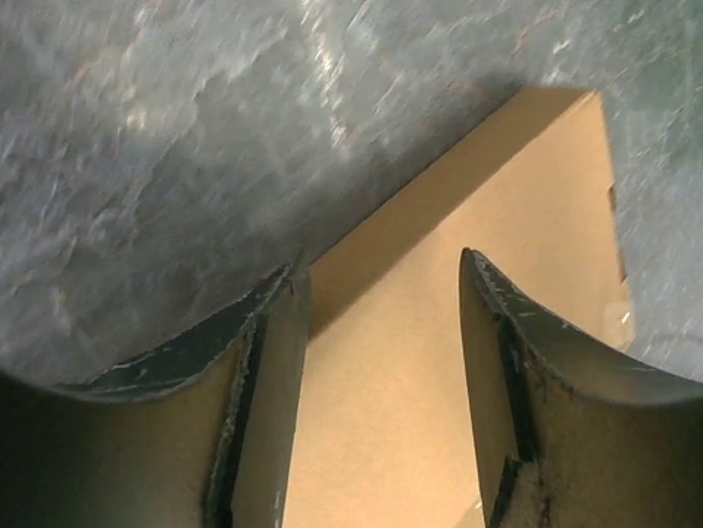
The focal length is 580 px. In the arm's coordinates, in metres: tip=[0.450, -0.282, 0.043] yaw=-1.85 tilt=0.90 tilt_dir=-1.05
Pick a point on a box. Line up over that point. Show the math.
Box: at (384, 466)
Where the gripper would land: (360, 258)
Error right in the image: about 0.002 m
Error up in the image: about -0.064 m
Image right, in the arm's axes = (cos(yaw), sin(yaw)) = (cos(-1.85), sin(-1.85)) = (-0.276, -0.961)
Image up, in the arm's axes = (-sin(yaw), cos(yaw)) = (0.961, -0.276)
Move = error right * image right + error up * image up = 0.002 * (-0.276, -0.961) + (-0.064) * (0.961, -0.276) = (-0.062, 0.016) m
Goal = tip + move = (0.450, -0.282) + (-0.062, 0.016) = (0.388, -0.266) m
Distance to move = sqrt((-0.062)^2 + 0.016^2) = 0.064 m
Lined up to begin with (within 0.02 m)? 0.064 >= 0.02, so no
